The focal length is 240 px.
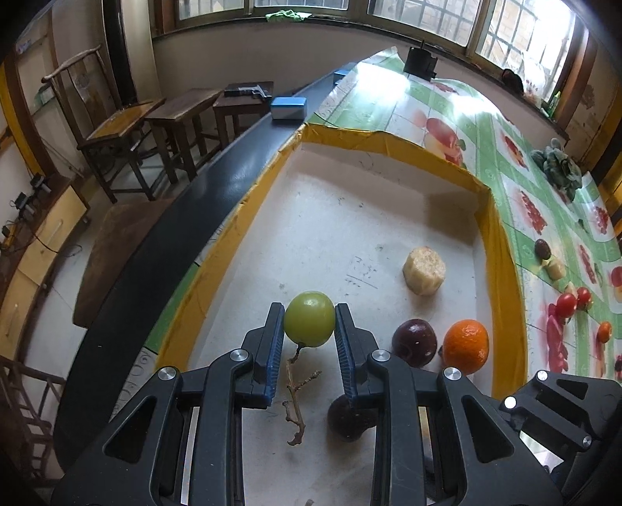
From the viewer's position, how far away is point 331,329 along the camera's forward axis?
0.11 meters

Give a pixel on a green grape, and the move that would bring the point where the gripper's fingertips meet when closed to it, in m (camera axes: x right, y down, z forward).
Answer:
(310, 318), offset (0.001, -0.006, -0.025)

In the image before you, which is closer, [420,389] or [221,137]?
[420,389]

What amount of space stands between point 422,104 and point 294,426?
0.38 m

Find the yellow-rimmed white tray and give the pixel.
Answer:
(388,136)

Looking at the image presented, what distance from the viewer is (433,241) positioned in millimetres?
180

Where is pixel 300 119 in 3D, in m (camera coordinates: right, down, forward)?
(-0.009, -0.162, 0.256)

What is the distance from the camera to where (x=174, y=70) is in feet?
3.56

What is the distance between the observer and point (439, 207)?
199mm

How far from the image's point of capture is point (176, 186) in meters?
1.19

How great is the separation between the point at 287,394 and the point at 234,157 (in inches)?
8.18

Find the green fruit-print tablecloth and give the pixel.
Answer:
(544,202)

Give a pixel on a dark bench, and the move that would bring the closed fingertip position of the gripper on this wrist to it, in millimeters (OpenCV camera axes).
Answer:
(186, 218), offset (-97, -63, 41)

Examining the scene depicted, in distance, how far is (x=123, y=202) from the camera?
1093 millimetres

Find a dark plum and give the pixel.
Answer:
(543, 248)

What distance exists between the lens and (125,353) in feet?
0.37

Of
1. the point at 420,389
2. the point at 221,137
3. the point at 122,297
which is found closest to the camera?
the point at 420,389

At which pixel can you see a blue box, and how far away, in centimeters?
(288, 108), 24.3 centimeters

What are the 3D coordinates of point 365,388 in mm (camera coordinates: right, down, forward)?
(19, 44, 68)

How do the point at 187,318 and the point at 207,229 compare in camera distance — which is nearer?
the point at 187,318

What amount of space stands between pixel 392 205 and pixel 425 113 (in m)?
0.18

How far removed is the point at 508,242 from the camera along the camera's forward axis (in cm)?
13.8

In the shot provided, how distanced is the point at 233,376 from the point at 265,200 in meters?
0.12
